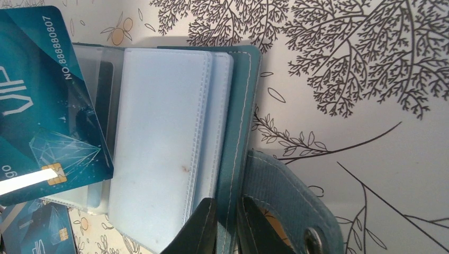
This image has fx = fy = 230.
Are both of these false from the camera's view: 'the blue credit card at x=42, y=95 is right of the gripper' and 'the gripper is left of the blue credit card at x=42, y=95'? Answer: Yes.
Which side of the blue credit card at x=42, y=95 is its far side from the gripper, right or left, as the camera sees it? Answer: Left.
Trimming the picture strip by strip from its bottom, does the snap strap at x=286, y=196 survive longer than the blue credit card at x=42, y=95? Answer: No.
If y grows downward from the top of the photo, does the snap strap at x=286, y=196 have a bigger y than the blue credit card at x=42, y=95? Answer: Yes.
